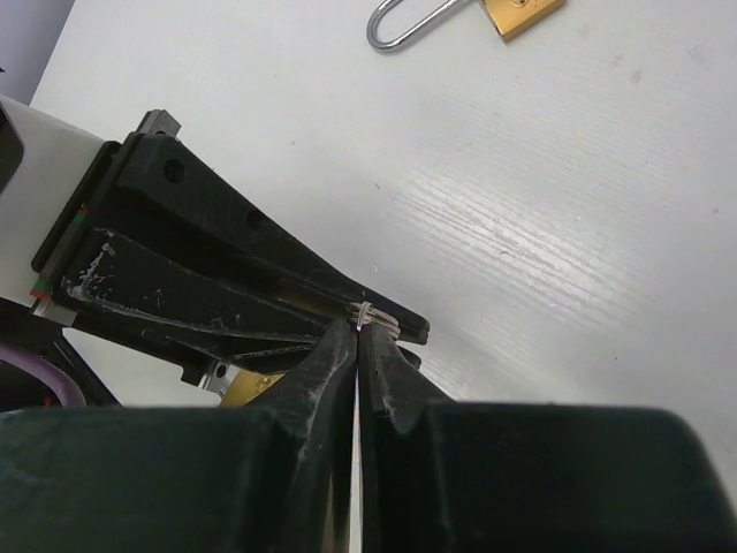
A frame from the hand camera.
The z-distance from the camera to the surface at (236, 27) is 42.9 centimeters.
The surface at (287, 379) and the surface at (114, 25) sit about 58.8 centimeters from each other.
Depth-wise, of the surface at (287, 379) and the surface at (442, 83), the nearer is the surface at (287, 379).
Between the surface at (715, 398) and the surface at (114, 25), the greater distance from the camera belongs to the surface at (114, 25).
The distance between the camera and the surface at (395, 225) comes out to 33.3 centimeters.
Straight-line distance, the surface at (715, 398) to the surface at (236, 27): 47.4 centimeters.
